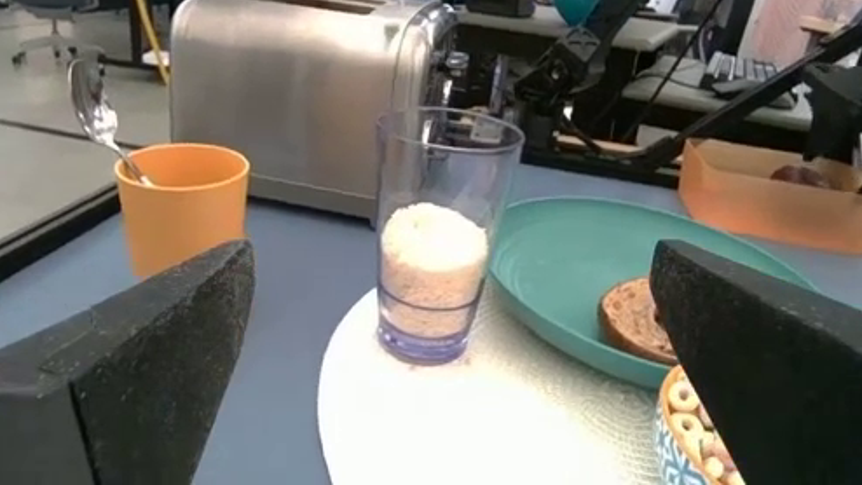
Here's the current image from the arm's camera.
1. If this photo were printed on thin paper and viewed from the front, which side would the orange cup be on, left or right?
left
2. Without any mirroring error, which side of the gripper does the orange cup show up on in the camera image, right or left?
left
